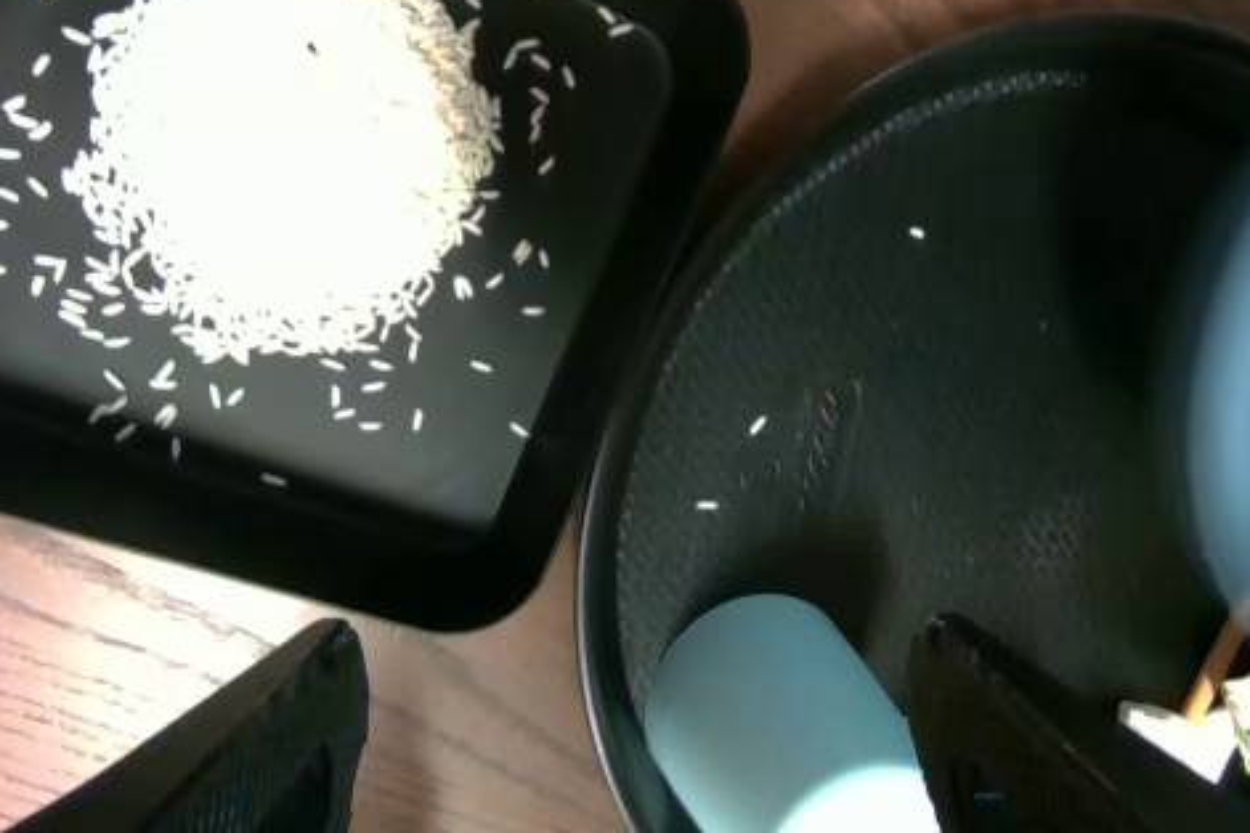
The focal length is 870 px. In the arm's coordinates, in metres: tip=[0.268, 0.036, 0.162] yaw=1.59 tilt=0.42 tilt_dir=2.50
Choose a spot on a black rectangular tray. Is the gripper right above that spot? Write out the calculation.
Black rectangular tray: at (407, 529)
Where the gripper would land: (488, 397)
Offset right in the picture ≈ -0.025 m
Offset up in the picture ≈ -0.040 m
Picture right, in the arm's axes = (cos(yaw), sin(yaw)) = (cos(1.59), sin(1.59)) = (-0.019, 1.000)
Picture up, in the arm's axes = (-sin(yaw), cos(yaw)) = (-1.000, -0.019)
Move = offset right * picture right + offset up * picture up = -0.025 * (-0.019, 1.000) + (-0.040) * (-1.000, -0.019) = (0.040, -0.024) m
Goal = tip + move = (0.268, 0.036) + (0.040, -0.024) = (0.308, 0.012) m
Distance to move = sqrt(0.040^2 + (-0.024)^2) = 0.047 m
Lined up (within 0.02 m)? 0.047 >= 0.02, so no
